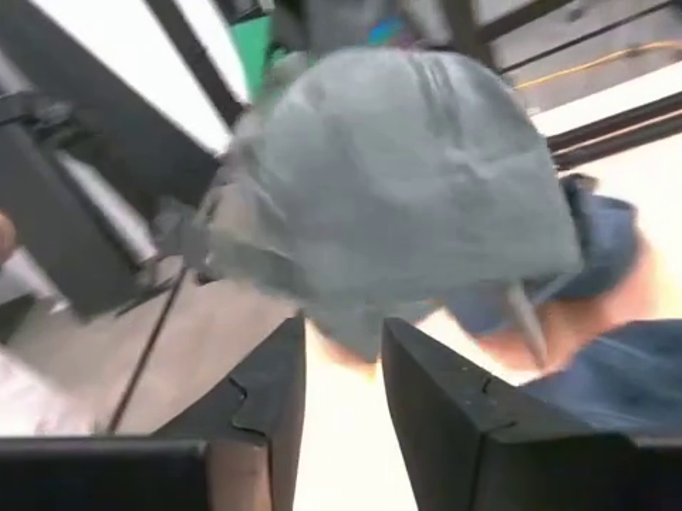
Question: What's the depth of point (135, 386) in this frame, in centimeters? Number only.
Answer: 228.9

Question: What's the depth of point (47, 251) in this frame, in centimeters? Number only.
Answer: 269.5

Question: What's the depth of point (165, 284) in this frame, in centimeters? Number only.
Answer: 293.2

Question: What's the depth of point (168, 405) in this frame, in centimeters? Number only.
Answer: 208.0

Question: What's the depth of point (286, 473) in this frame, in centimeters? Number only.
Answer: 7.4

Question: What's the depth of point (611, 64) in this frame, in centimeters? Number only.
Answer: 241.5

